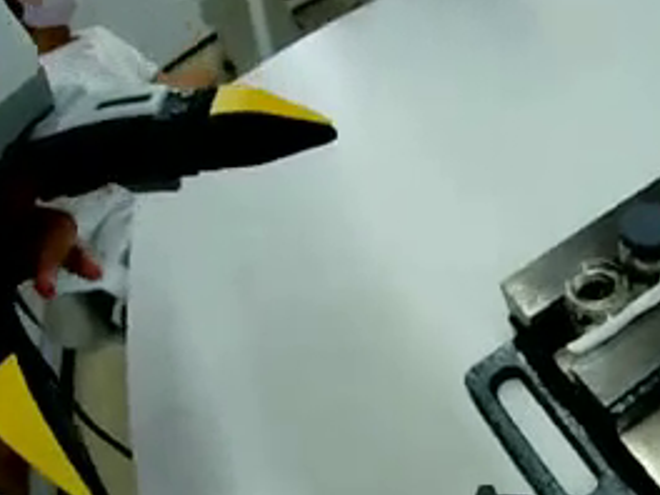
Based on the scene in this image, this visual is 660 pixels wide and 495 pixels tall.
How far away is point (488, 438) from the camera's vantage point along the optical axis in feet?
0.584

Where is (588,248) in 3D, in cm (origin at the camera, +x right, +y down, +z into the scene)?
(8.6, 0.0, 16.1)

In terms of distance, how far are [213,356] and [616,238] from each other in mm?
215

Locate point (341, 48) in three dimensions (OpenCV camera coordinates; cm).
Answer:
(0.3, -20.2, 51.8)

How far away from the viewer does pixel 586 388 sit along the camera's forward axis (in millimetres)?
133

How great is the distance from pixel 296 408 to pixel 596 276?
14.5 centimetres

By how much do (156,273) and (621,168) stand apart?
31.7 centimetres

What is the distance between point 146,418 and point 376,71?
32.4 cm

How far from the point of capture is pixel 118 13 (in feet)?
12.609

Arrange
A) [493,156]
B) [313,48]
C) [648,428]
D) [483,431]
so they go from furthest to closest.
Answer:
[313,48] > [493,156] > [483,431] > [648,428]

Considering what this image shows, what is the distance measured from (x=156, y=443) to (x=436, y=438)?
16.0 centimetres

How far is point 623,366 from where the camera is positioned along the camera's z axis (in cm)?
12.8

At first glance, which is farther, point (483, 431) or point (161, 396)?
point (161, 396)

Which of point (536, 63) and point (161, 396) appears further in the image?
point (536, 63)

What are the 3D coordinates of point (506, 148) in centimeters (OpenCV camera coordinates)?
(9.8, -5.7, 28.4)

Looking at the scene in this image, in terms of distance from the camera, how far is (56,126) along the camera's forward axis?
0.196 meters

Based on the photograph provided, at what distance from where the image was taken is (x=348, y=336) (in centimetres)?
24.7

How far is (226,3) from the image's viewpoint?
2790mm

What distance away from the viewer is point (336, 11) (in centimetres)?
329.9

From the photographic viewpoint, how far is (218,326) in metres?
0.302

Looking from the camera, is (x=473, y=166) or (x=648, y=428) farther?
(x=473, y=166)

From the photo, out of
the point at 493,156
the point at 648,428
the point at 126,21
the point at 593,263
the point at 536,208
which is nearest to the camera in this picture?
the point at 648,428

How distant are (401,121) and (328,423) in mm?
218
